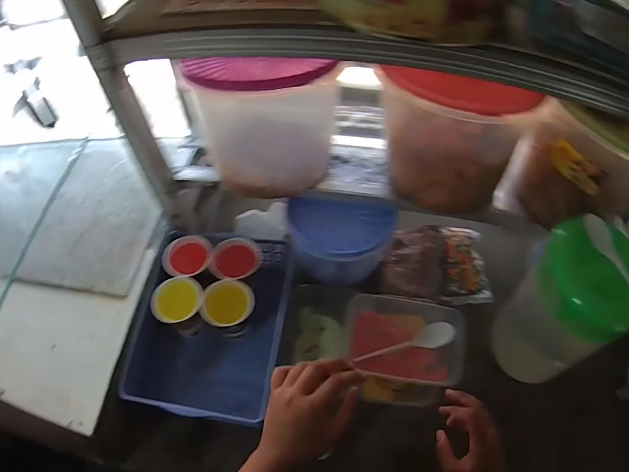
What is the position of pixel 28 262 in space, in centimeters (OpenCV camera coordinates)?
(-51.3, 3.4, 63.9)

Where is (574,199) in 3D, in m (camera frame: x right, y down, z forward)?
(0.373, -0.063, 0.528)

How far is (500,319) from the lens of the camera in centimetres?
66.1

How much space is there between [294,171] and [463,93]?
270 millimetres

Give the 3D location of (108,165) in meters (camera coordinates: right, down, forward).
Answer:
(-0.417, -0.153, 0.789)

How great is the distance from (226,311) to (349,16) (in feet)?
1.422

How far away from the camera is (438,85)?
41.7 cm

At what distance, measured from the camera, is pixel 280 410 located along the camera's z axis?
0.425 metres

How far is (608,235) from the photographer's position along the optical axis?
441 mm

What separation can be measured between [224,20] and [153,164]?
0.243 meters

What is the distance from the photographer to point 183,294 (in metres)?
0.609

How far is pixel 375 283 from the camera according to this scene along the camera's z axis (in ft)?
2.298

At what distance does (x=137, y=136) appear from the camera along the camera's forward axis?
0.489 meters

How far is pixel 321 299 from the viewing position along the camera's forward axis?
28.51 inches

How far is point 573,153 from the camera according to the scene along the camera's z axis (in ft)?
1.502

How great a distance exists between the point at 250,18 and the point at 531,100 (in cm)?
30.1

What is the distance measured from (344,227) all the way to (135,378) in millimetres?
371
